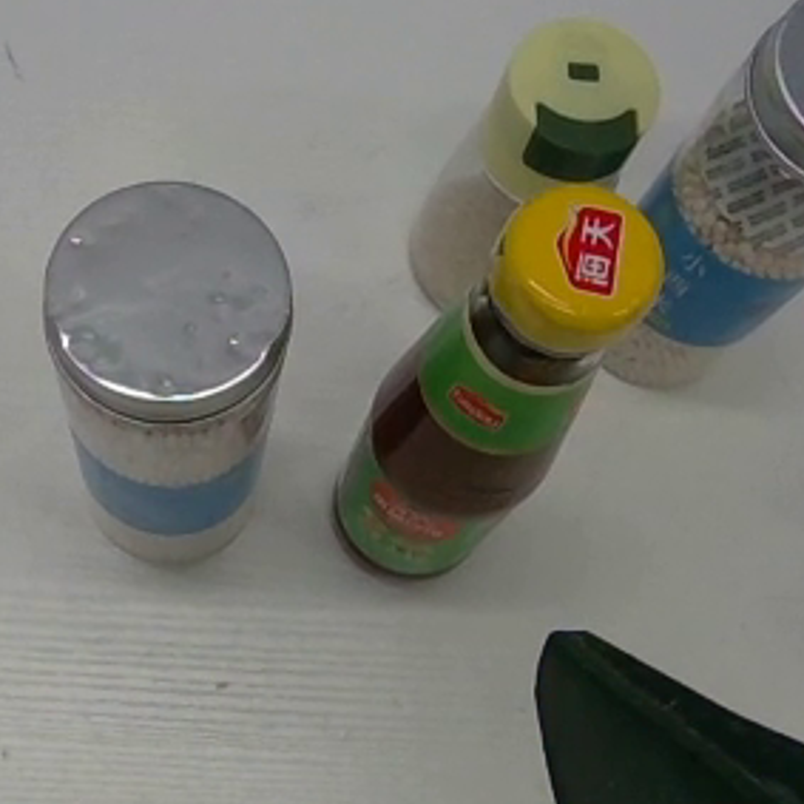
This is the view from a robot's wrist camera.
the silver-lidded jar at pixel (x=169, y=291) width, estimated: 4.9 centimeters.
